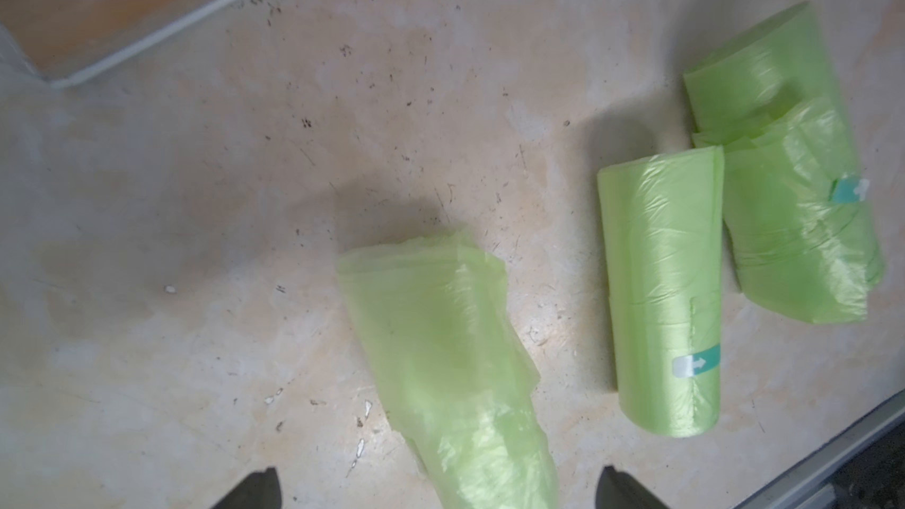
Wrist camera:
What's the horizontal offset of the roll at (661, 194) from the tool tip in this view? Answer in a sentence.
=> Lining my fingers up with the roll at (661, 194) takes a sideways move of 4 inches right.
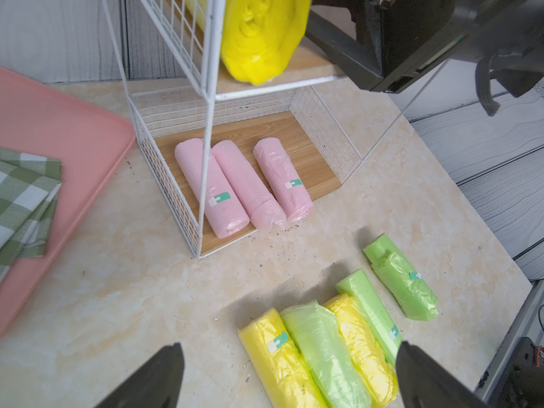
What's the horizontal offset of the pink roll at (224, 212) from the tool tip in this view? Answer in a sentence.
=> Lining my fingers up with the pink roll at (224, 212) takes a sideways move of 3 inches left.
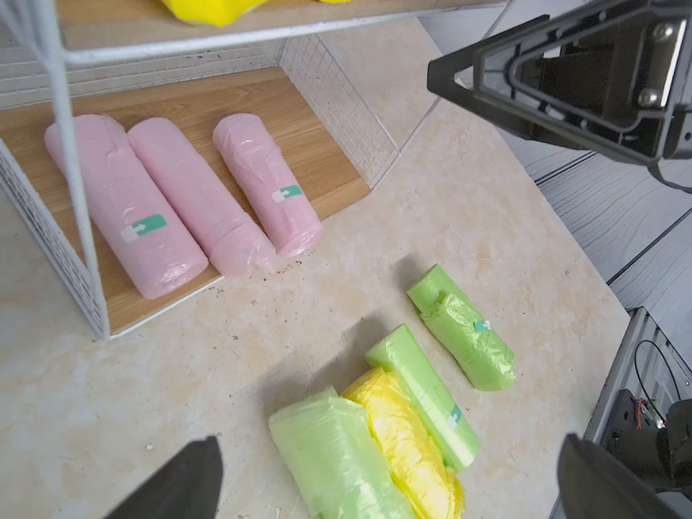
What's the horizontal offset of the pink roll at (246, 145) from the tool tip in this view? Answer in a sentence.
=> Lining my fingers up with the pink roll at (246, 145) takes a sideways move of 5 inches left.
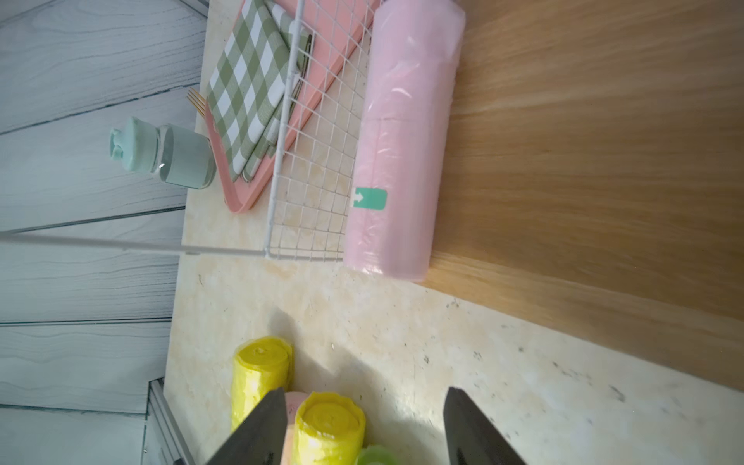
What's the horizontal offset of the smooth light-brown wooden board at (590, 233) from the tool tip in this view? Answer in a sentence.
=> Lining my fingers up with the smooth light-brown wooden board at (590, 233) takes a sideways move of 4 inches right.
